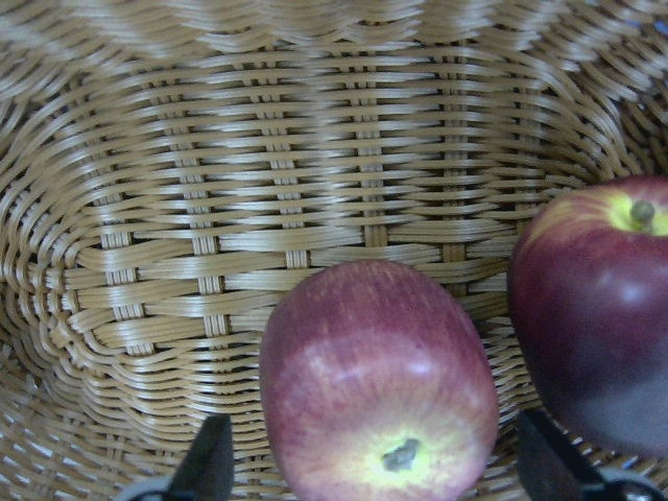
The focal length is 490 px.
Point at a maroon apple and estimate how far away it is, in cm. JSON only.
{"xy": [381, 409], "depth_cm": 13.0}
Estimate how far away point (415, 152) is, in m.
0.18
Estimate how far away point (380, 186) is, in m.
0.18
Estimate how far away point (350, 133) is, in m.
0.18
